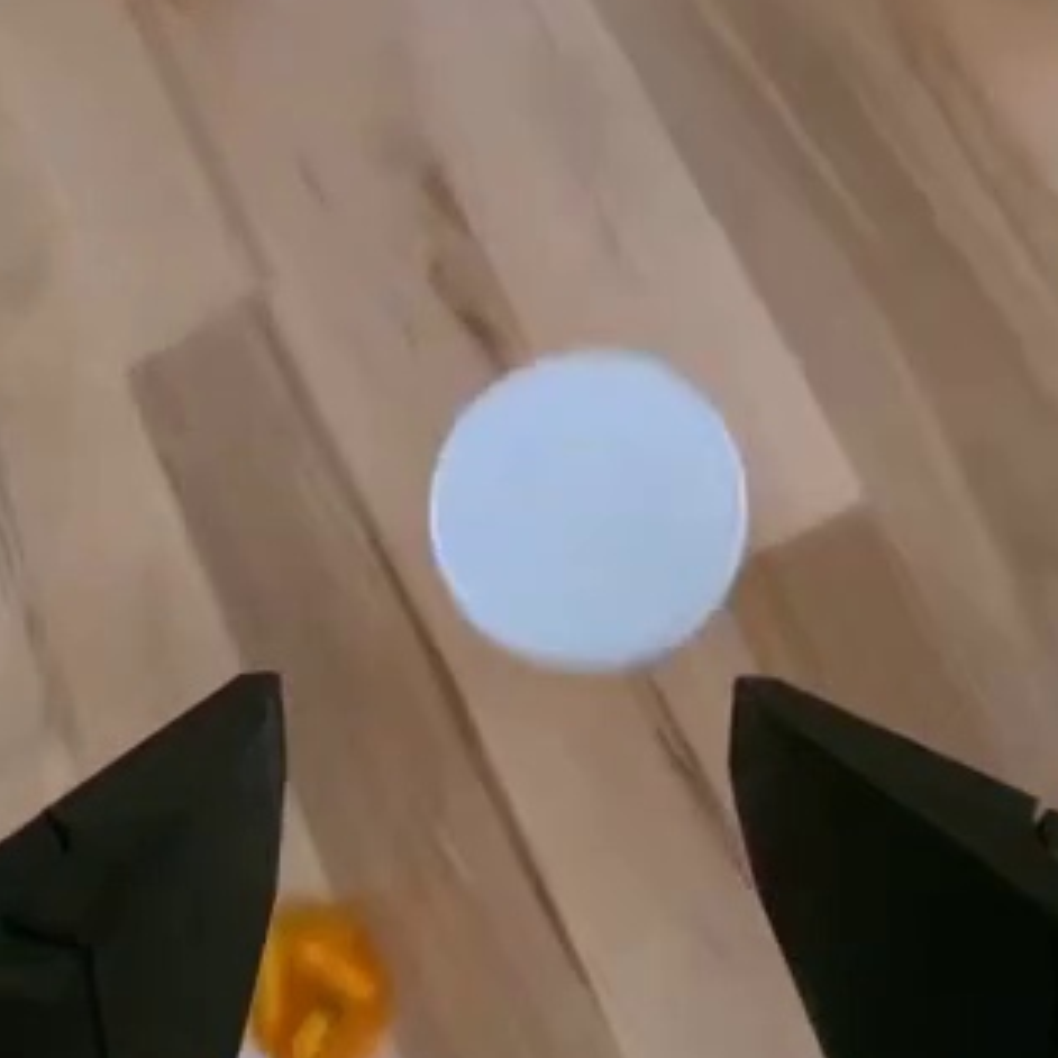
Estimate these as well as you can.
The true width of the white cap is 44 mm.
